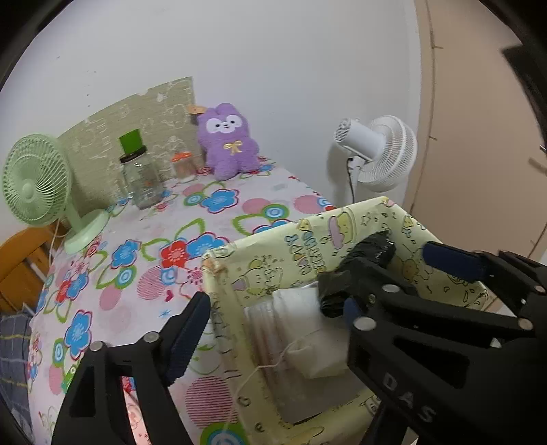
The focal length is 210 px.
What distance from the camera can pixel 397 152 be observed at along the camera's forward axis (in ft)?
1.726

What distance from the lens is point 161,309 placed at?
237 millimetres

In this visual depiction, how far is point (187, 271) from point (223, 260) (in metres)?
0.148

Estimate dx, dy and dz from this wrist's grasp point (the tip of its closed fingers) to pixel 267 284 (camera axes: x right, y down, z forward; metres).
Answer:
(-0.008, 0.009, 0.072)

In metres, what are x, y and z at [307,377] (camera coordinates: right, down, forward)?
(0.025, 0.109, 0.140)

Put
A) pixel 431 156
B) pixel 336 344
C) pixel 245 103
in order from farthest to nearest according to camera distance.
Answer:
pixel 431 156, pixel 245 103, pixel 336 344

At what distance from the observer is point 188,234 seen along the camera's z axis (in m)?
0.347

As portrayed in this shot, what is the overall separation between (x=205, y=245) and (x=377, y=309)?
0.292 meters

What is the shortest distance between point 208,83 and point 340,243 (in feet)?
1.830

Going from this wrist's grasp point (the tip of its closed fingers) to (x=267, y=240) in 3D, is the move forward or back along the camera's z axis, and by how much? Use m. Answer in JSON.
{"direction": "forward", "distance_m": 0.043}

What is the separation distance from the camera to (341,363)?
0.138 metres

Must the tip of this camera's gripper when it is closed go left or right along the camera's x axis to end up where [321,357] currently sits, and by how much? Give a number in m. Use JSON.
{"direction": "right", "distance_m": 0.035}

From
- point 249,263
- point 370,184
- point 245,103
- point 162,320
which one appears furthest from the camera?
point 370,184

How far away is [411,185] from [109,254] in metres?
1.383

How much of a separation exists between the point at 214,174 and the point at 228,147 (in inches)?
3.08

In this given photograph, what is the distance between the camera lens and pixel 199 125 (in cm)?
47.1

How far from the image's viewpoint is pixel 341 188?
2.965ft

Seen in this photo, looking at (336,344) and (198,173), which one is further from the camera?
(198,173)

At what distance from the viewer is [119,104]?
0.356 meters

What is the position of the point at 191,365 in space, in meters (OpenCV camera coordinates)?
(-0.089, 0.134, 0.183)

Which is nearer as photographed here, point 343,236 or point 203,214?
point 343,236

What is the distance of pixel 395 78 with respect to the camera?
2.065ft

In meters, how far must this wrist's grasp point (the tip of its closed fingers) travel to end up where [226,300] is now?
0.044

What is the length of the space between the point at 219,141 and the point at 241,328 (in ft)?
1.459

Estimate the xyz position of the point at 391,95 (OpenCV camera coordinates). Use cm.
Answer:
(52.8, -65.8, 68.6)

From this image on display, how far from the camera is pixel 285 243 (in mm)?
182

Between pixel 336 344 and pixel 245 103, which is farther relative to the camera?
pixel 245 103
